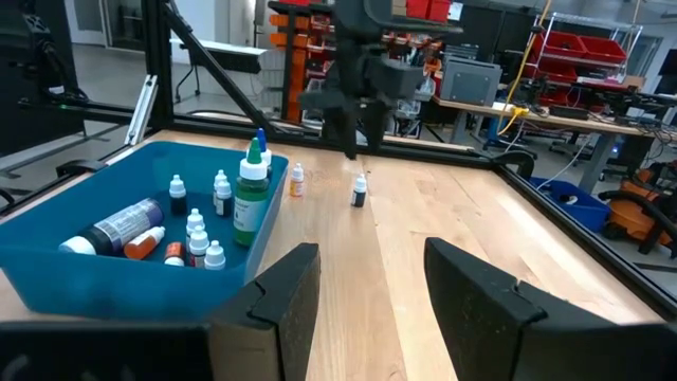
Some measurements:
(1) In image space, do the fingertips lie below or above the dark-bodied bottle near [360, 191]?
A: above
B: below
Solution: B: below
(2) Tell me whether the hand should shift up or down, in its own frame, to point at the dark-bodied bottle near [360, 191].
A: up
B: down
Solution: B: down
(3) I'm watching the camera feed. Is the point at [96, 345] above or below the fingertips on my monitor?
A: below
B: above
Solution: A: below
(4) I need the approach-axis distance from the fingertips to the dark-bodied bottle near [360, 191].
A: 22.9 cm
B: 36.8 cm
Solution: B: 36.8 cm
